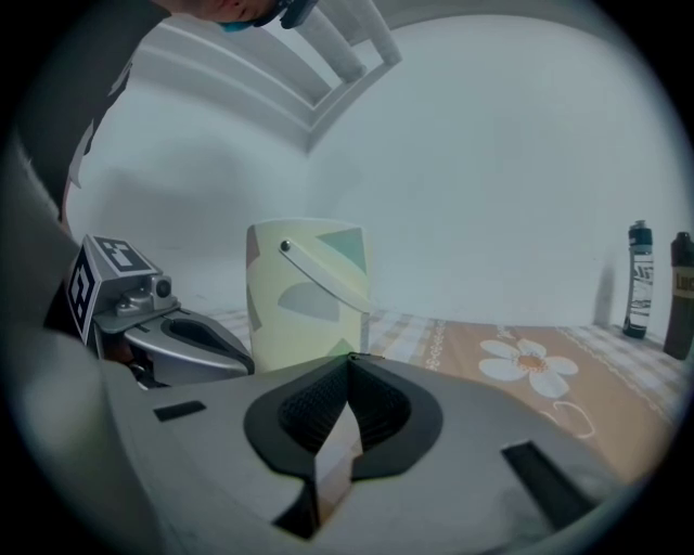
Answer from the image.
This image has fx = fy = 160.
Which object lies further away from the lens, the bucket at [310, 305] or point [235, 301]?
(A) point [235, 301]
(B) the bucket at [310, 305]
(A)
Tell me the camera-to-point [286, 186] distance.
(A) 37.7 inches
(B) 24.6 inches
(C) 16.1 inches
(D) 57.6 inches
(B)
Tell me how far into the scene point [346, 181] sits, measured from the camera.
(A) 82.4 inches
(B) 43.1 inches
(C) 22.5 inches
(C)
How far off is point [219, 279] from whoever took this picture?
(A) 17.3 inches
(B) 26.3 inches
(A)
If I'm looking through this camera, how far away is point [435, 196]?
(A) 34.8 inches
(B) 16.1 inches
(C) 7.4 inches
(B)
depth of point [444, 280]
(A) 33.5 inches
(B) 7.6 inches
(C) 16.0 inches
(C)
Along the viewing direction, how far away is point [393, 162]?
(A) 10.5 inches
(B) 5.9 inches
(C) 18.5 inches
(C)
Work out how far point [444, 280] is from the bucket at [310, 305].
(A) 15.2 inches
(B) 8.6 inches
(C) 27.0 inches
(A)
